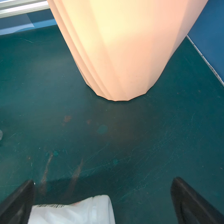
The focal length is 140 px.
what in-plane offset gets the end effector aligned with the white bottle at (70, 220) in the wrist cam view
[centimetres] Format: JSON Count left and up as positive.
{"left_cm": 2.7, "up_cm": -7.2}

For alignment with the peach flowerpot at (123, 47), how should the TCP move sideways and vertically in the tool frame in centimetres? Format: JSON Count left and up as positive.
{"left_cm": -2.8, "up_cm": 7.5}

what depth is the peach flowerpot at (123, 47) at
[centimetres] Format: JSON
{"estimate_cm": 14.2}

